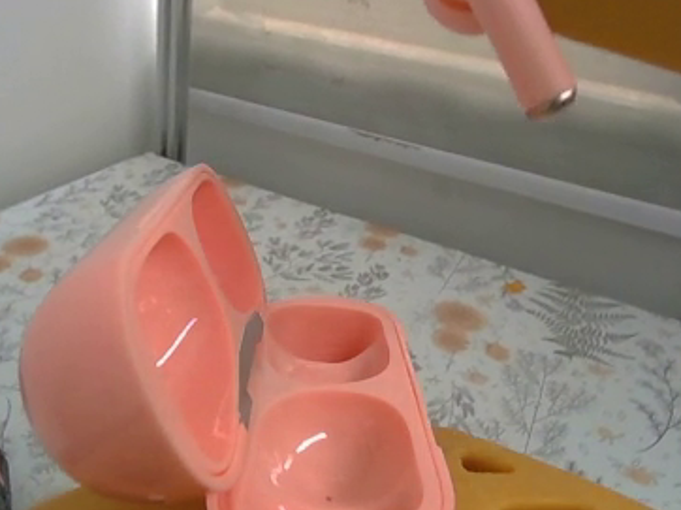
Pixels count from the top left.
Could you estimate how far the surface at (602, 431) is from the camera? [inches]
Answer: 21.5 in
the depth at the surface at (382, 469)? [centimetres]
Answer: 7.1 cm
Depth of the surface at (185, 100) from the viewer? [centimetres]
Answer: 93.7 cm
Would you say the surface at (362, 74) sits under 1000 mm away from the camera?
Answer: Yes
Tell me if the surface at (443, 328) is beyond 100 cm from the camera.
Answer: No
